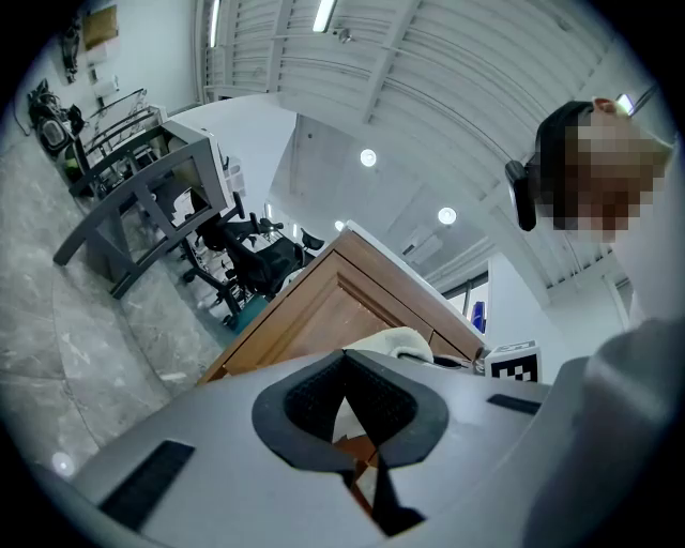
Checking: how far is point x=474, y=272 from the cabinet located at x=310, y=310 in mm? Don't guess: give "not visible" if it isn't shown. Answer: 5887 millimeters
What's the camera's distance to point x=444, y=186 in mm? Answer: 1788 millimeters
